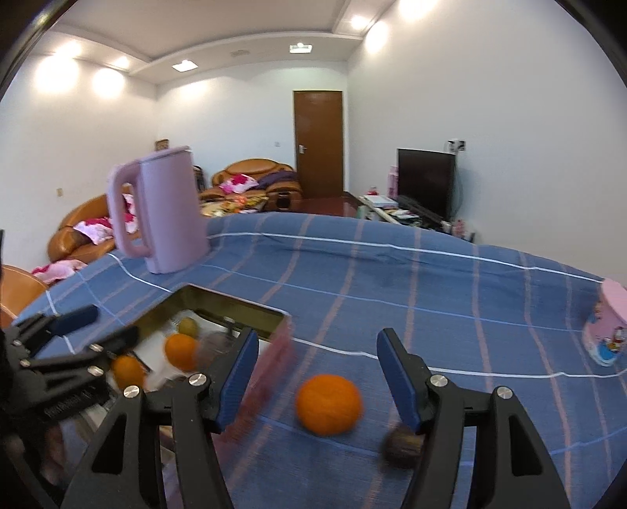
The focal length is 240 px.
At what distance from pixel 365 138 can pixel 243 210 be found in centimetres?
214.6

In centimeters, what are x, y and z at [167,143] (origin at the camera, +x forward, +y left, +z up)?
(333.6, 272.3, 230.7)

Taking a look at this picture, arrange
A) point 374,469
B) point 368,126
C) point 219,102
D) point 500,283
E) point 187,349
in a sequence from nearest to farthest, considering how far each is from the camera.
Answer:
1. point 374,469
2. point 187,349
3. point 500,283
4. point 368,126
5. point 219,102

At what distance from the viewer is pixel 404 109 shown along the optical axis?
1810mm

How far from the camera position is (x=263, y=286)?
324 mm

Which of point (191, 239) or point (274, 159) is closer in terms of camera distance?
point (191, 239)

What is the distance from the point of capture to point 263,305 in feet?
0.701

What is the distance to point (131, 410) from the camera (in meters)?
0.050

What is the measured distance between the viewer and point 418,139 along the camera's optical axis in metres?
1.722

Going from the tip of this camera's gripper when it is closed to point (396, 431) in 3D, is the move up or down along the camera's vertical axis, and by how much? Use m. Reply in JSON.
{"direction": "down", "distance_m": 0.071}

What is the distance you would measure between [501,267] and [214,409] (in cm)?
35.1

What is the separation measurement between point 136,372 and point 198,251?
0.931ft

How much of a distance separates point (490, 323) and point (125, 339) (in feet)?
1.195

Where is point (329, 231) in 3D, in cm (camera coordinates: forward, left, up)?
(36.6, -2.0, 5.8)

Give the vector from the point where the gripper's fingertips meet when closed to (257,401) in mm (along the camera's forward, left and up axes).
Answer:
(27, 45, -61)

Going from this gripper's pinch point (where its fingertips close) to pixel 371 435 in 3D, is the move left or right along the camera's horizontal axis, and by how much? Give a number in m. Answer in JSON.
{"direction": "right", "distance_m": 0.039}

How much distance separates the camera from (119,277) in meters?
0.346

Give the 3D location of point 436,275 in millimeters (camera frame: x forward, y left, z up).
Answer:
(291, -159, -8)

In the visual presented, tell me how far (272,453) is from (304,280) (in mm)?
232

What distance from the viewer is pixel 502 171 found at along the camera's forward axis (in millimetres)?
926

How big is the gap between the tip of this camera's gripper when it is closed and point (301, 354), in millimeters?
100

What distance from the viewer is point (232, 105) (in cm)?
327.0

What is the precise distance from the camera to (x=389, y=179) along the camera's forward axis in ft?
7.199

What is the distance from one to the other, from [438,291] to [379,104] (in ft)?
9.428

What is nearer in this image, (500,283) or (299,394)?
(299,394)

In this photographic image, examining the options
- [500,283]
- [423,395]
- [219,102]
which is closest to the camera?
[423,395]

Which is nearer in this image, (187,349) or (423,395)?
(423,395)
